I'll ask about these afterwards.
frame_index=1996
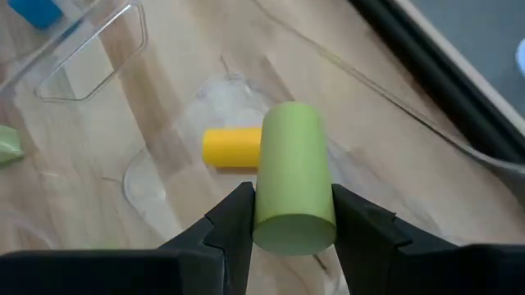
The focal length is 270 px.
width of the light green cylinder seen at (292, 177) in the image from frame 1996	28 mm
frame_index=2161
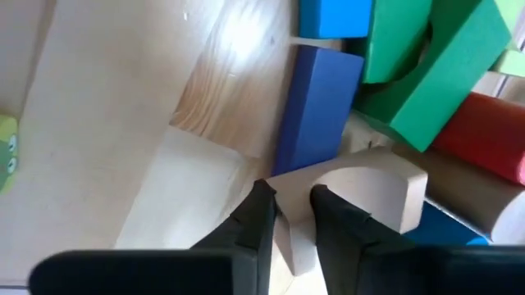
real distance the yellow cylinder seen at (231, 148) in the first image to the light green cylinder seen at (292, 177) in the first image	108 mm
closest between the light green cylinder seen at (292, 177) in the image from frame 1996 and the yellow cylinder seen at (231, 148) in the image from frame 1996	The light green cylinder
